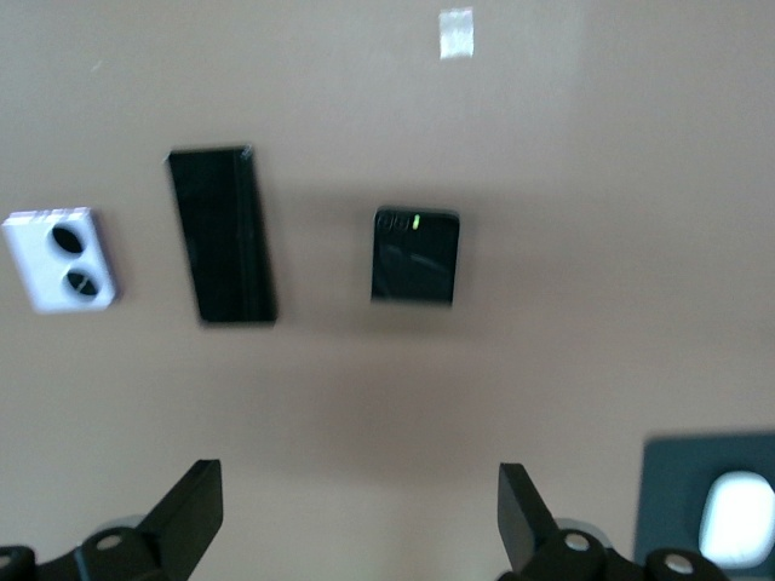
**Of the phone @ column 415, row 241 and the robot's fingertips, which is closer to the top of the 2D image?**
The phone @ column 415, row 241 is nearer the top of the 2D image than the robot's fingertips.

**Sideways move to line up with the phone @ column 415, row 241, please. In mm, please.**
Something like 30 millimetres to the right.

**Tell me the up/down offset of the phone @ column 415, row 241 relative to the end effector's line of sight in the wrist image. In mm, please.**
Offset is 87 millimetres up.

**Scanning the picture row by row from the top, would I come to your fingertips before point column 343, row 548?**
Yes.

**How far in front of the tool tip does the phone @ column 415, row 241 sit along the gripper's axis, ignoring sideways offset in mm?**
Approx. 235 millimetres.

